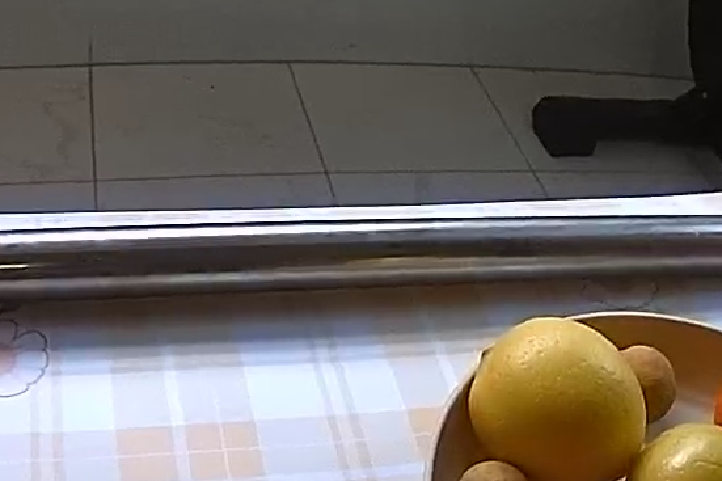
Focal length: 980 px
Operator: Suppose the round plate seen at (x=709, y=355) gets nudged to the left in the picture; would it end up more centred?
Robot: yes
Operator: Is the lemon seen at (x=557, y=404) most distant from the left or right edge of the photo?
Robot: left
